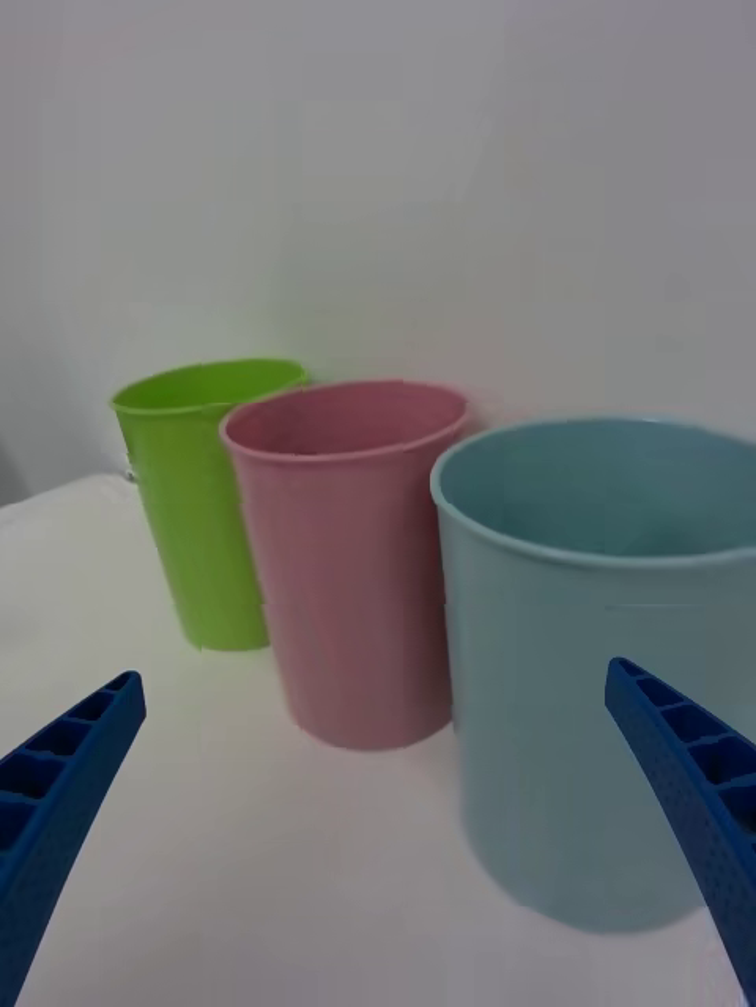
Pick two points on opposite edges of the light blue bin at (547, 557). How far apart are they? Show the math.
True span ≈ 26.5 cm
Edges: (593, 419), (593, 929)
Span in pixels = 929 - 419 = 510 px
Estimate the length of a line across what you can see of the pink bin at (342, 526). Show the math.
True span ≈ 26.1 cm
Edges: (344, 384), (344, 746)
Span in pixels = 746 - 384 = 362 px
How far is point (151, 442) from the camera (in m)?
0.462
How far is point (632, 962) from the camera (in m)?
0.296
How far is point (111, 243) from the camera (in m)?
0.709
